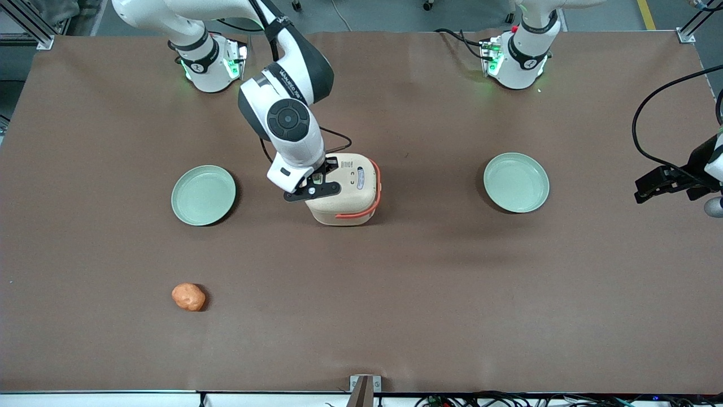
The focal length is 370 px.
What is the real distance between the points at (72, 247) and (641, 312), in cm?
163.5
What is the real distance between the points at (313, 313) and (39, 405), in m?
0.74
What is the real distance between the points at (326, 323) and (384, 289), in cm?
18.4
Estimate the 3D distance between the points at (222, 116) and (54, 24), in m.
1.99
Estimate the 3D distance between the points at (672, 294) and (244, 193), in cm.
126.3
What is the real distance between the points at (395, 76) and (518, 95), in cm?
42.4
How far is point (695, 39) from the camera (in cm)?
133.9
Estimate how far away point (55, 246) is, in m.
1.11
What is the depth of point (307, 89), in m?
0.65
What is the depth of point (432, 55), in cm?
133.9
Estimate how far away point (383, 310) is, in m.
1.03
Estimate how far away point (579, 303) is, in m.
1.02
